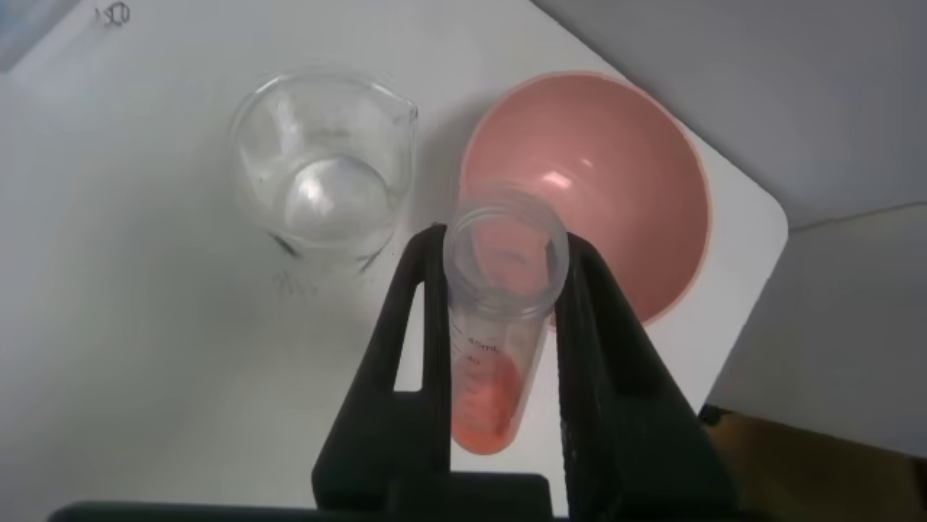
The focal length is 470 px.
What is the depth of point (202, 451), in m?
0.269
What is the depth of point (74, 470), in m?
0.255
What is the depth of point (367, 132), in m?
0.236
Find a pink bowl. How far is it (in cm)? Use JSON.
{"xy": [577, 137], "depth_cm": 30.4}
